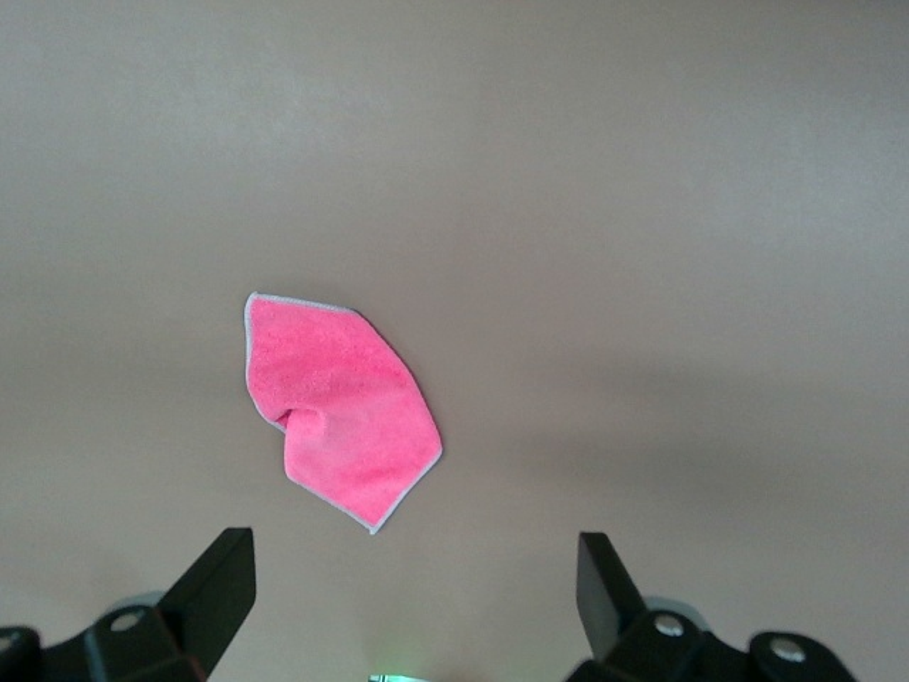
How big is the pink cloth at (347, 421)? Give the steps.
Physical size ≈ 25.0 cm
Edges: (290, 299), (391, 512)
Apparent size = √((391 − 290)² + (512 − 299)²) = 236 px
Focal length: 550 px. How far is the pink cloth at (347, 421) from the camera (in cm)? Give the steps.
Distance from the camera = focal length × physical size ÷ apparent size = 550 × 25.0 ÷ 236 = 58.3 cm
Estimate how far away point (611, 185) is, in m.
0.51
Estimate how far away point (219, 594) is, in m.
0.13
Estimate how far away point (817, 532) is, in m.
0.59
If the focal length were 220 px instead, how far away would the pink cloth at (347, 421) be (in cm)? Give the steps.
Distance from the camera = focal length × physical size ÷ apparent size = 220 × 25.0 ÷ 236 = 23.3 cm
